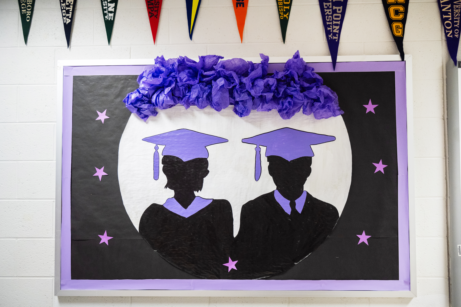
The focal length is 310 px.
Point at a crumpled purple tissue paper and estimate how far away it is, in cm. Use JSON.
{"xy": [232, 87], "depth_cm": 152.8}
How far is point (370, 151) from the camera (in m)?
1.585
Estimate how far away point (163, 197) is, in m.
1.606
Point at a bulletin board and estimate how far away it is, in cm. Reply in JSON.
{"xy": [234, 179], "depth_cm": 159.8}
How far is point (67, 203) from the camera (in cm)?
161.7
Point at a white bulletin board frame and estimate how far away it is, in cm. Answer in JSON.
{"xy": [233, 292], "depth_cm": 157.5}
